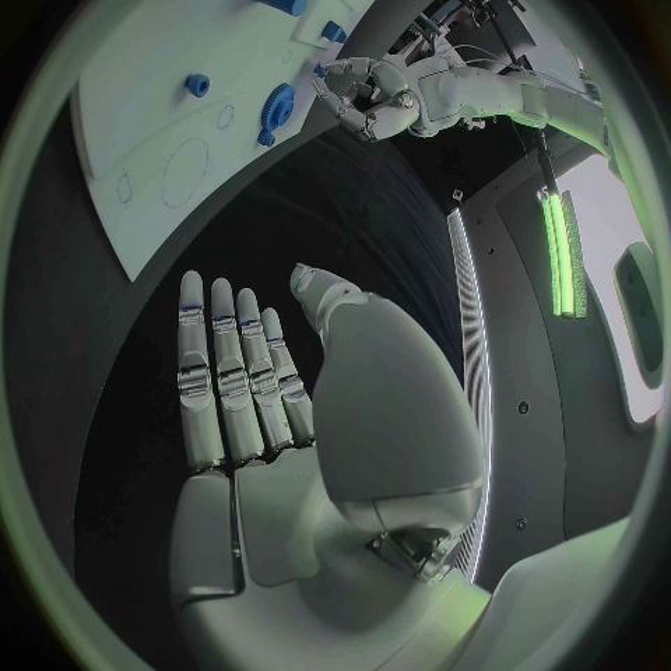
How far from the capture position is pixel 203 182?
0.170 m

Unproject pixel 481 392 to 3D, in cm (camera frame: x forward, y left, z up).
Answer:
(132.9, -134.5, -40.5)

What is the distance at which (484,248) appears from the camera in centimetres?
176.5

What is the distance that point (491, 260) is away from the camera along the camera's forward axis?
1631mm

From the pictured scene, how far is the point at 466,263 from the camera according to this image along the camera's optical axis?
200.7 centimetres

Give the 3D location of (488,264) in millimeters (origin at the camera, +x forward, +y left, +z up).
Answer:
(1657, -1820, 650)

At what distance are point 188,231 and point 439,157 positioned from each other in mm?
3178

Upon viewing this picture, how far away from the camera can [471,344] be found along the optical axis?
5.242ft

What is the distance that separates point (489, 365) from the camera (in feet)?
4.420

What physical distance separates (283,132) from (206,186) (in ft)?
0.602

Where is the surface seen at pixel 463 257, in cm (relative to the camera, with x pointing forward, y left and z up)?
(208.3, -179.0, 83.5)

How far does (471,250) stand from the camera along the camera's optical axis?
6.452 feet

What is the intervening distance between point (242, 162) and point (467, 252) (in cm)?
274.6

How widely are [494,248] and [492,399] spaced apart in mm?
1420

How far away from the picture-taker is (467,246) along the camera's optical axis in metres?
2.050

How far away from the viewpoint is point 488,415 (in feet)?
3.932
